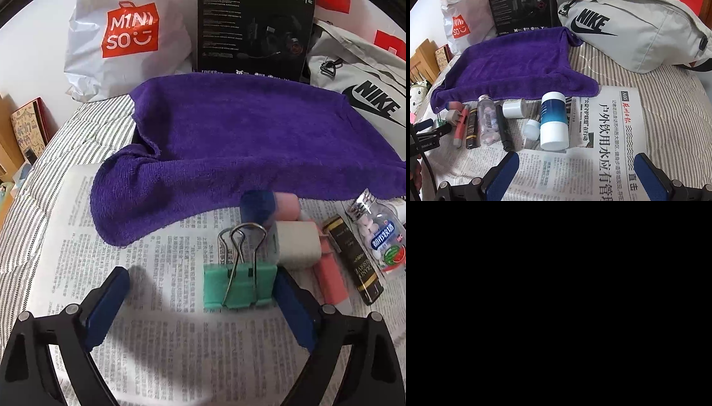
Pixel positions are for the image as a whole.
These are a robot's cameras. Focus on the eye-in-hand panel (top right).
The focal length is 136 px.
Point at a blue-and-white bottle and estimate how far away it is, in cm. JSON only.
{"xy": [554, 119], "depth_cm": 16.6}
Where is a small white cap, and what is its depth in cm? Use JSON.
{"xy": [532, 130], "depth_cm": 17.4}
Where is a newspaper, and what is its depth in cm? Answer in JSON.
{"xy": [596, 184], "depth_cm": 14.7}
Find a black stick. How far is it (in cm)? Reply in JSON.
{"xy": [504, 128], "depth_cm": 17.3}
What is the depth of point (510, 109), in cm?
18.3
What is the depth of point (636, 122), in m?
0.19
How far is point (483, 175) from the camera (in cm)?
14.6
